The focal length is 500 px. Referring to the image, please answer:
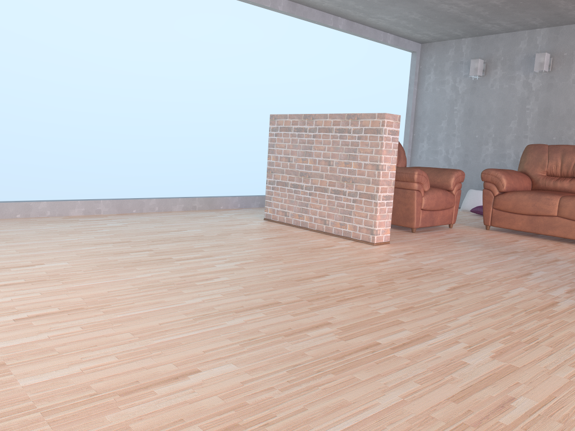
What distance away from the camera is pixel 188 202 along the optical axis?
17.7ft

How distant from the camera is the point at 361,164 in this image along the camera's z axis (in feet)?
13.4

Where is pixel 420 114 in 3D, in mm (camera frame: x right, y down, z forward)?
(2090, -1587, 7838)

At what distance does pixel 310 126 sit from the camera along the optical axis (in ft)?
14.8

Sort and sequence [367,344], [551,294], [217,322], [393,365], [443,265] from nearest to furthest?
[393,365] < [367,344] < [217,322] < [551,294] < [443,265]

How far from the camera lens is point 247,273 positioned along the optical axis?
2.92 m

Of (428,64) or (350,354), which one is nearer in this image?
(350,354)

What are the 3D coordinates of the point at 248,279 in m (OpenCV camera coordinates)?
(-0.22, 0.36, 2.79)

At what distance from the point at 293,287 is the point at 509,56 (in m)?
5.67

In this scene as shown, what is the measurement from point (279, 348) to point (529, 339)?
108cm

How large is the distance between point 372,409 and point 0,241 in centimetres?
291

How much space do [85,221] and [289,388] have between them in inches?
131

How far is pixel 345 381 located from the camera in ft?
5.31

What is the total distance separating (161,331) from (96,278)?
85 centimetres

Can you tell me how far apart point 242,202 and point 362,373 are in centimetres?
432

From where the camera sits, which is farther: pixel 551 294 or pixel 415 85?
pixel 415 85

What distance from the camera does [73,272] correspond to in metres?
2.71

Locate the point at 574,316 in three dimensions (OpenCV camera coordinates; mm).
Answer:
(1423, 502, 2466)

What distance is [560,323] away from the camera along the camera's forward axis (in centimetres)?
235

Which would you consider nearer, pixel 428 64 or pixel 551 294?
pixel 551 294

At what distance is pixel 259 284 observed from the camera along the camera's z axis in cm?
270

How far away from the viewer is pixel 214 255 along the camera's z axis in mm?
3337

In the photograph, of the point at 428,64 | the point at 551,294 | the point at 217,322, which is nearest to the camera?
the point at 217,322
